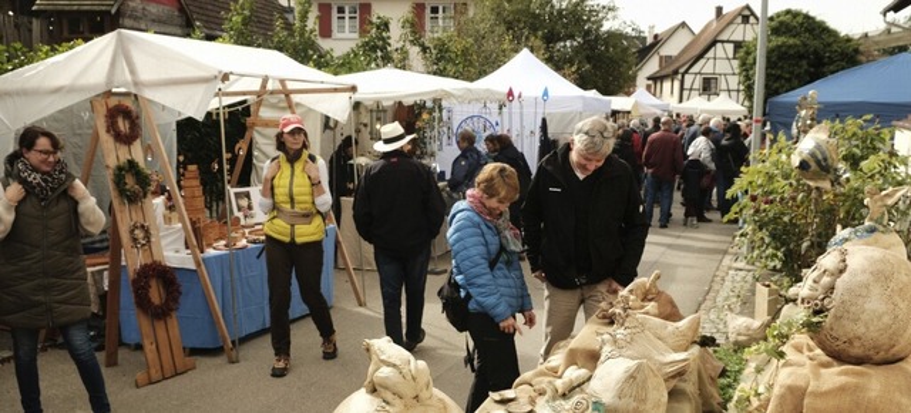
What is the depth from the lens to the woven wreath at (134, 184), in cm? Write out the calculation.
Edges: (132, 158), (132, 204)
Real size across the view: about 31.1 cm
Apparent size = 204 - 158 = 46 px
Focal length: about 720 px
Distance = focal length * real size / apparent size = 720 * 31.1 / 46 = 486.8 cm
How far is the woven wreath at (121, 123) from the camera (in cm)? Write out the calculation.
Edges: (123, 102), (123, 145)
Real size across the view: about 28.6 cm
Apparent size = 145 - 102 = 43 px
Distance = focal length * real size / apparent size = 720 * 28.6 / 43 = 478.9 cm
